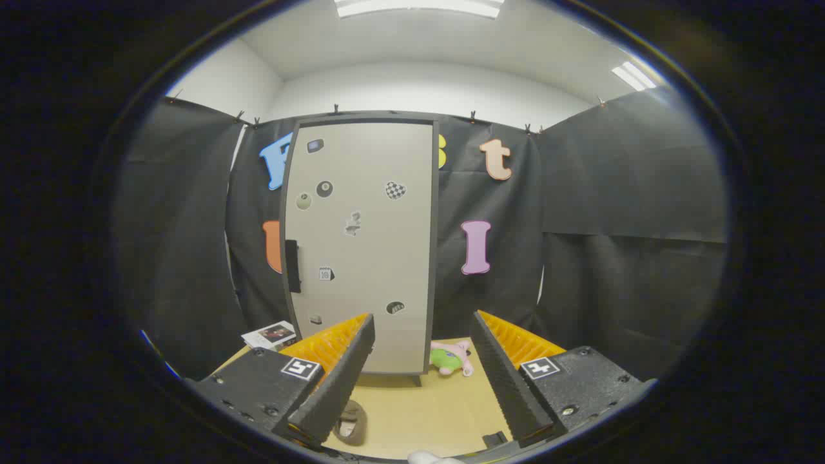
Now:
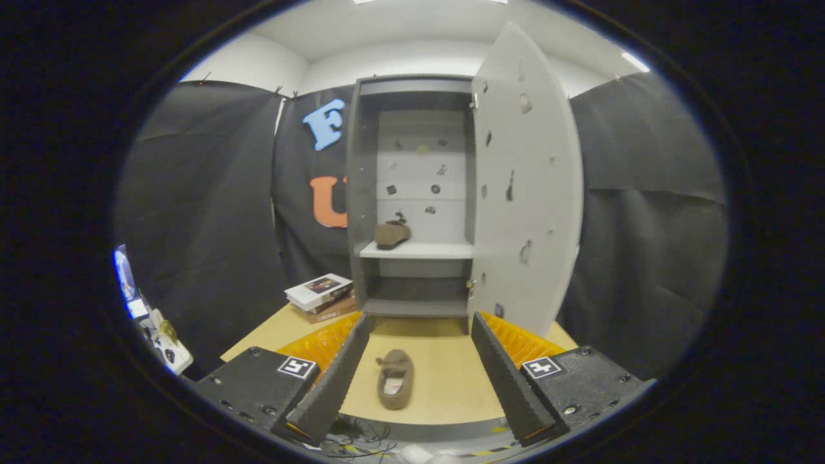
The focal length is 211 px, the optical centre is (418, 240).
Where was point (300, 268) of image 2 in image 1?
[255, 312]
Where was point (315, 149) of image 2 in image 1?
[269, 188]
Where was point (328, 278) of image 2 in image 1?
[282, 326]
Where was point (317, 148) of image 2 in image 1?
[271, 187]
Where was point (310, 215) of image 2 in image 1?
[263, 259]
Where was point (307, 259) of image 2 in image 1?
[262, 304]
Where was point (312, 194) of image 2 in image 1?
[264, 238]
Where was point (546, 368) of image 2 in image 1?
on the gripper
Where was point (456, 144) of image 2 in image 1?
hidden
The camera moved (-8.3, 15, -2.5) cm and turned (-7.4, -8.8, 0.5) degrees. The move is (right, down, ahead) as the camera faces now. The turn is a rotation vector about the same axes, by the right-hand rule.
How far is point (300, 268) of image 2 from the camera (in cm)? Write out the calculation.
Same point in image 1: (255, 312)
Lens distortion: too large to triangulate
Depth ≈ 107.3 cm
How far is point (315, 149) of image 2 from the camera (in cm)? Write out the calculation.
Same point in image 1: (269, 188)
Lens distortion: too large to triangulate
Depth ≈ 98.5 cm
